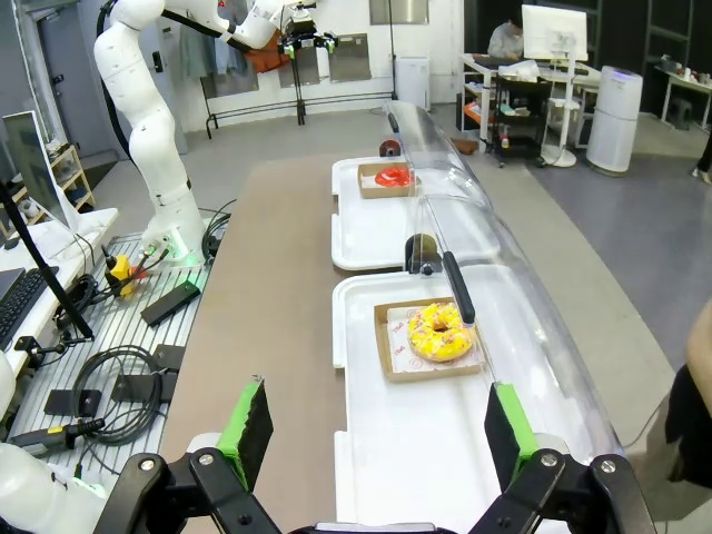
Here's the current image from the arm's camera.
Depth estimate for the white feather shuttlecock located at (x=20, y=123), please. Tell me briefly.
There isn't a white feather shuttlecock in this view.

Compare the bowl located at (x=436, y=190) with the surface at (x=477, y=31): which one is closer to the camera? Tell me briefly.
I don't see a bowl.

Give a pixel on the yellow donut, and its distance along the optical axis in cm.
(x=439, y=332), 55.0 centimetres

